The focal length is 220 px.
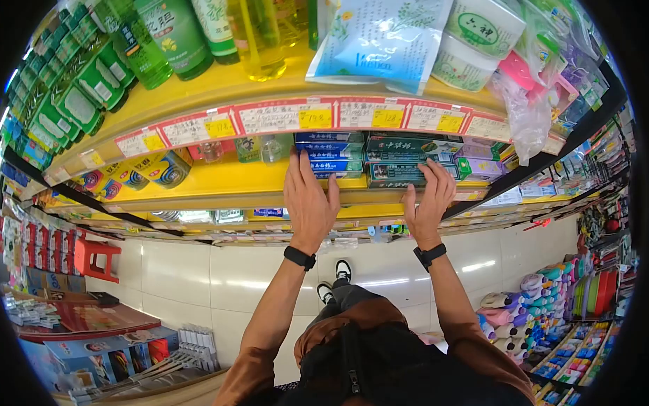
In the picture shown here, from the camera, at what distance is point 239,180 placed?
1.412ft

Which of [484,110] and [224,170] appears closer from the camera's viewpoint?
[484,110]

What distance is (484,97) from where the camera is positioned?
172 millimetres

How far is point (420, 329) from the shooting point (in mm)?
1133

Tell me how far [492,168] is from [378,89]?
1.330ft

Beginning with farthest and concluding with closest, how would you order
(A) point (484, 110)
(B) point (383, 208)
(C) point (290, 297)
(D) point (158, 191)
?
1. (B) point (383, 208)
2. (D) point (158, 191)
3. (C) point (290, 297)
4. (A) point (484, 110)

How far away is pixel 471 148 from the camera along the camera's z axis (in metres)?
0.398

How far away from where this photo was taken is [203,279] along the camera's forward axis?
1288 mm

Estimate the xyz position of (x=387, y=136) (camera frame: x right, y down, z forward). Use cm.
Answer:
(11.1, -11.7, 35.4)

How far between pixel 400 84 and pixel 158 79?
28.5cm

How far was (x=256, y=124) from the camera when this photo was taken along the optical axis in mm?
188

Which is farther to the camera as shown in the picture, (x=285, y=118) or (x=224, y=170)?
(x=224, y=170)

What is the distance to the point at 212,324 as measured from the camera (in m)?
1.182

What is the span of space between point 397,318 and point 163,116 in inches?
24.62

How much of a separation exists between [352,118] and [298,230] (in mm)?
252

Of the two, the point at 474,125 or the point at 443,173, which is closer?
the point at 474,125

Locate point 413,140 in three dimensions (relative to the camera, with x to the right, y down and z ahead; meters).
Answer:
(0.167, -0.116, 0.368)

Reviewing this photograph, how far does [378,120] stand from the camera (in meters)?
0.191

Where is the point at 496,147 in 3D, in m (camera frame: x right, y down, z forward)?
(0.429, -0.136, 0.396)

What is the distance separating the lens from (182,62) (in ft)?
0.495

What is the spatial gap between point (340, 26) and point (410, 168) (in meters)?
0.320

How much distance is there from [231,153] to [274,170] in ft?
0.362

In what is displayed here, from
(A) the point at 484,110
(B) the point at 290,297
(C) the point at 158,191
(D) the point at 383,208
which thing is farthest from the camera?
(D) the point at 383,208
